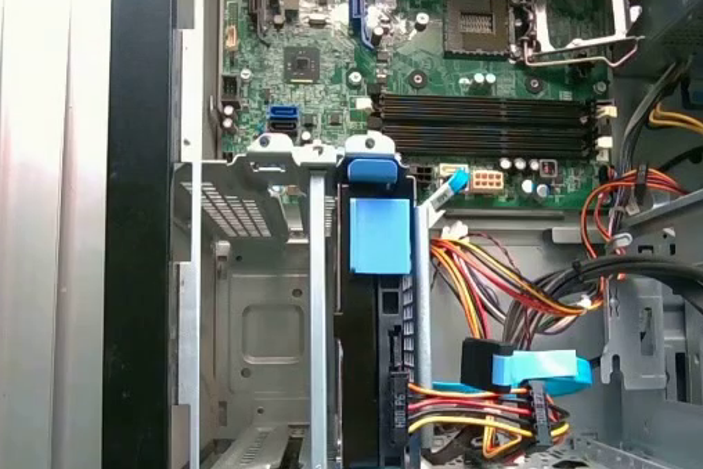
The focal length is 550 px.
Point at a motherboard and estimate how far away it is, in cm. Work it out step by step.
Pixel: (402, 51)
Opposite edges: (223, 85), (609, 85)
Apparent size = 609 - 223 = 386 px
Physical size ≈ 24.5 cm
Depth = focal length * physical size / apparent size = 550 * 24.5 / 386 = 34.9 cm
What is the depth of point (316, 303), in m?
0.19
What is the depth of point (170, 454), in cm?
16.5
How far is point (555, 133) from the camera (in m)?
0.34
